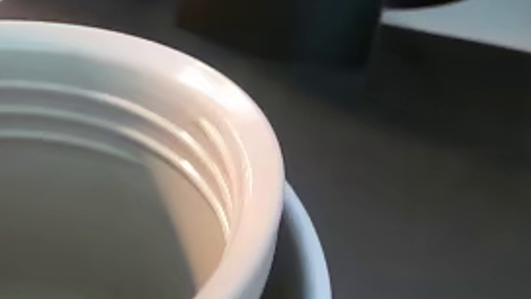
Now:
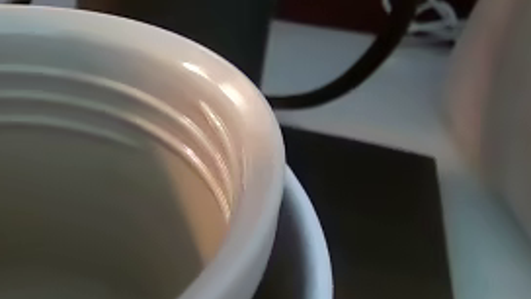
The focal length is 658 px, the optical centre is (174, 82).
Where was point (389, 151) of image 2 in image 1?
[524, 55]
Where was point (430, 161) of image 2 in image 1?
out of view
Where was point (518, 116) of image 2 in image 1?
out of view
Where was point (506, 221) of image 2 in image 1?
out of view
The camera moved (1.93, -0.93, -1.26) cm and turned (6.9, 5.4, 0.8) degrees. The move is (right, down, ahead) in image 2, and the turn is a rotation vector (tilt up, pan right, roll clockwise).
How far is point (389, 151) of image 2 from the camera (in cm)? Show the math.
Same point in image 1: (524, 55)
Lens distortion: small
With the camera's turn undone = (524, 55) rotated by (-6.9, -5.4, -0.8) degrees = (449, 130)
Parallax in x = 449 - 389 = 60 px
Pixels from centre = 449 - 174 = 275 px
Depth = (focal length * move right - pixels from centre * move ahead) / parallax = (658 * 1.93 - 275 * (-1.26)) / 60 = (1269.94 - (-346.5)) / 60 = 1616.44 / 60 = 26.9 cm
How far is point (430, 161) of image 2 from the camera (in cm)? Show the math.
Same point in image 1: out of view, so can't triangulate
Depth ≈ 26.0 cm
